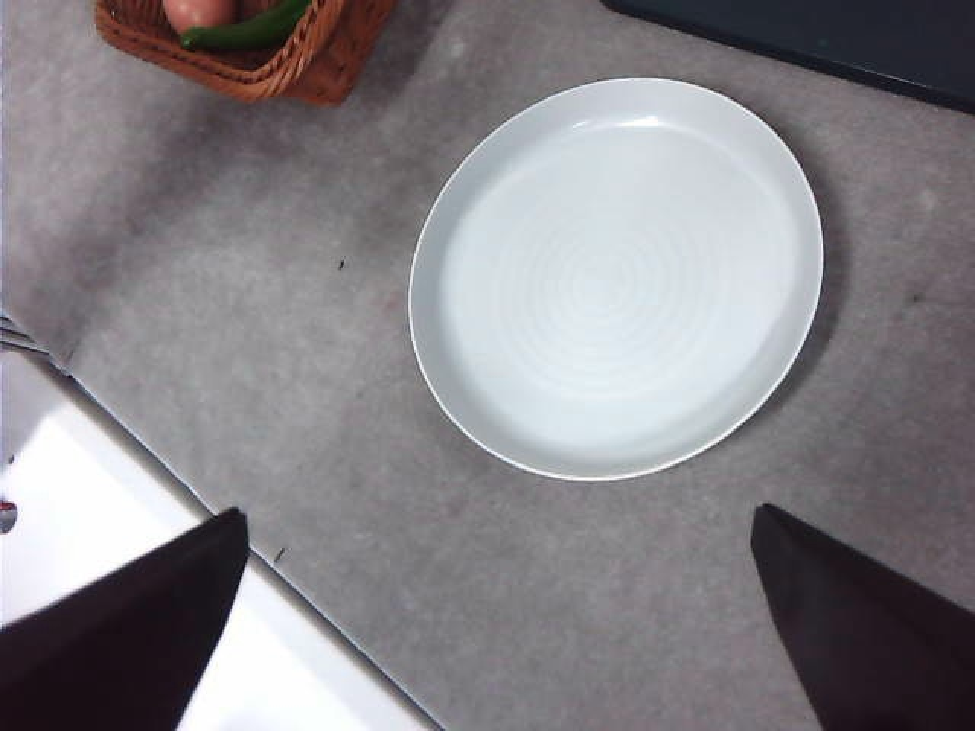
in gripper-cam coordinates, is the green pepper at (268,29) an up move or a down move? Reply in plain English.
Up from the camera's view.
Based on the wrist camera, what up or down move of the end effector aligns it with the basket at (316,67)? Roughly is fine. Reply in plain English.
The basket at (316,67) is 9 cm up.
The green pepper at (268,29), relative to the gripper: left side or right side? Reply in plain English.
Easy: left.
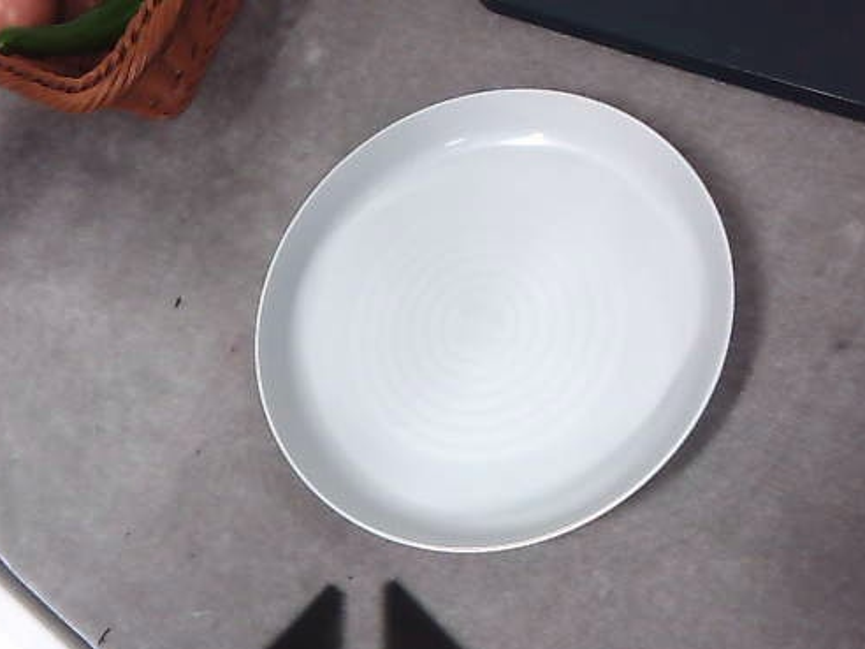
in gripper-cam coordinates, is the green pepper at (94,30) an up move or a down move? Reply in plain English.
Up from the camera's view.
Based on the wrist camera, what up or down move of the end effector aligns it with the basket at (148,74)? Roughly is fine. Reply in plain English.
The basket at (148,74) is 9 cm up.
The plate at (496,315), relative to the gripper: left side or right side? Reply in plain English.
Easy: right.
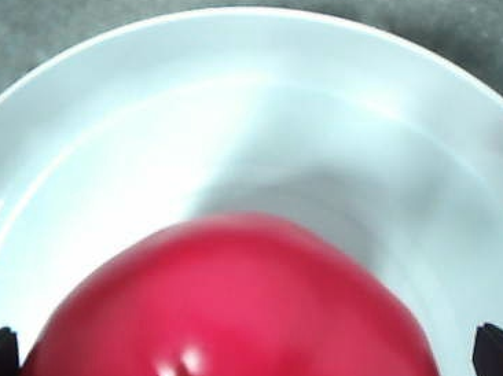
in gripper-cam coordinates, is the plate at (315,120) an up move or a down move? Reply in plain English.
Up from the camera's view.
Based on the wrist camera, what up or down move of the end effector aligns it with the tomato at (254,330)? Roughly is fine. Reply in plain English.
The tomato at (254,330) is 2 cm up.
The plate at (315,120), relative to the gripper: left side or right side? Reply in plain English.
Easy: right.
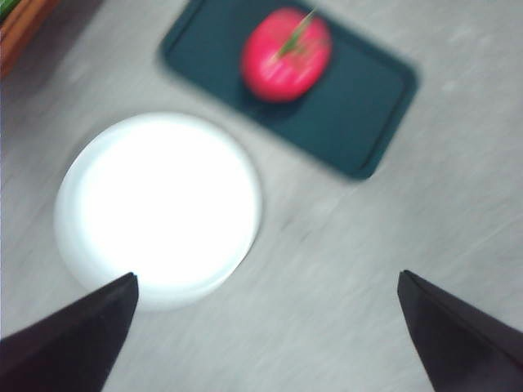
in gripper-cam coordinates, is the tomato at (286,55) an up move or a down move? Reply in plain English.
Up from the camera's view.
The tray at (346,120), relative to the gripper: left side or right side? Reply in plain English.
Easy: right.
